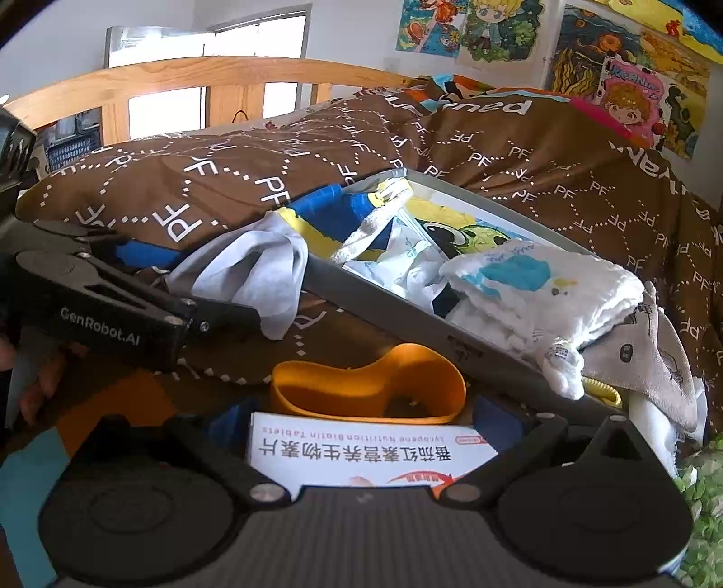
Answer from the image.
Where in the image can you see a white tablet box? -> column 371, row 457
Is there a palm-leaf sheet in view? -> Nope
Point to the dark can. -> I can't answer that: there isn't a dark can in the photo.
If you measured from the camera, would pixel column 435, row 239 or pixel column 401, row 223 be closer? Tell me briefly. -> Should be pixel column 401, row 223.
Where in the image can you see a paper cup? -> This image doesn't seem to have a paper cup in it.
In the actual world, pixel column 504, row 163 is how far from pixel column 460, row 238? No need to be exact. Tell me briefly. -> Best guess: 21 cm.
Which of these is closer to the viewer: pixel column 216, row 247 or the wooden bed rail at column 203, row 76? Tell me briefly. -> Pretty sure it's pixel column 216, row 247.
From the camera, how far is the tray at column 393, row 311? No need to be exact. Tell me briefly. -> Estimated at 21 cm.
